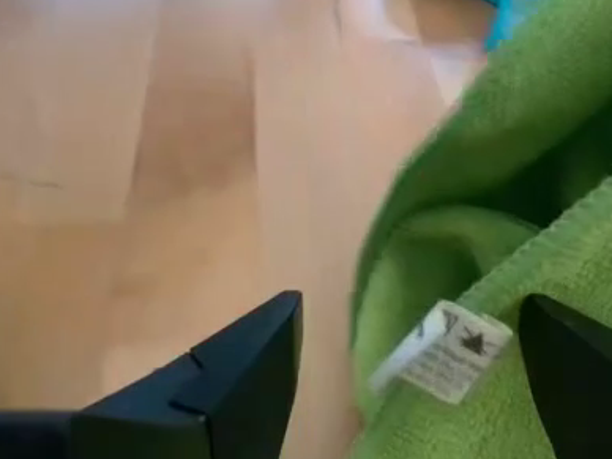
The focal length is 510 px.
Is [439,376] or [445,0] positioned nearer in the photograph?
[439,376]

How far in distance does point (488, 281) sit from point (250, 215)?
119 millimetres

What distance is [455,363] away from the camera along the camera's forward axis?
0.103m

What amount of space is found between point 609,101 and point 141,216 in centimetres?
15.7

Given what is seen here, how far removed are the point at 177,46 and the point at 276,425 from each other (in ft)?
0.705

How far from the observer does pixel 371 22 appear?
0.933ft

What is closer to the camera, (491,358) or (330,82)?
(491,358)

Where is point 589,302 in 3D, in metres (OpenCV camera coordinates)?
(0.056, 0.014, 0.094)

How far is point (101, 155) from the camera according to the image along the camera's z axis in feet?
0.691

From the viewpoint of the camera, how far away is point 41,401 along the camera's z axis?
6.12 inches

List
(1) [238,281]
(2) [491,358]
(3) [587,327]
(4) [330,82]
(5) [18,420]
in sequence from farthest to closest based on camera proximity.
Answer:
(4) [330,82], (1) [238,281], (2) [491,358], (3) [587,327], (5) [18,420]

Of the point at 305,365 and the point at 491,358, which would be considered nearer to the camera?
the point at 491,358

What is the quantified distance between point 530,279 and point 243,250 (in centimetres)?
11.7

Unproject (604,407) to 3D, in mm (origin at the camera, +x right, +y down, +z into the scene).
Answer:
(43, 26, 69)

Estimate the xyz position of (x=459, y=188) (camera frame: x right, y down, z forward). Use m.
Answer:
(0.040, -0.011, 0.129)

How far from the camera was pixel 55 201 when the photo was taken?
19.6 centimetres

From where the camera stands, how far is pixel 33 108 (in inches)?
8.71

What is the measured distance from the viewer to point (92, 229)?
0.624 ft

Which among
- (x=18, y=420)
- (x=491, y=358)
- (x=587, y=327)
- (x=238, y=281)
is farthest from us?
(x=238, y=281)

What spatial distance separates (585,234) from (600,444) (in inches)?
1.42

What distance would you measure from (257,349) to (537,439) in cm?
7.1

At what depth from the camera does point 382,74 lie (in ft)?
0.851

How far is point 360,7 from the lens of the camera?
0.959 ft
